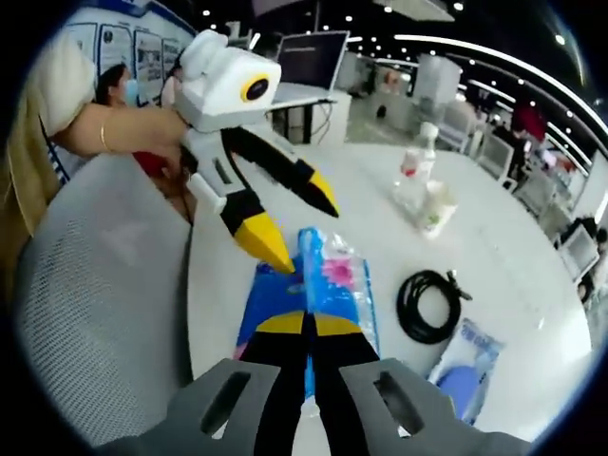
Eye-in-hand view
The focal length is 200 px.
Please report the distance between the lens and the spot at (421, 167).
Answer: About 32.2 centimeters
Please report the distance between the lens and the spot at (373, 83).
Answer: About 399.5 centimeters
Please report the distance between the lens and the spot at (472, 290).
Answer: About 24.0 centimeters
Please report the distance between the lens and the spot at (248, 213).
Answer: About 12.6 centimeters
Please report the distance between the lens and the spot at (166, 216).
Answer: About 24.1 centimeters
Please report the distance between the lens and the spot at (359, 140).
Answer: About 289.0 centimeters
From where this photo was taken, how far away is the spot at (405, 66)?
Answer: About 345.2 centimeters
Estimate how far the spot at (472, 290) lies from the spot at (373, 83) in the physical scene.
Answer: About 544.3 centimeters
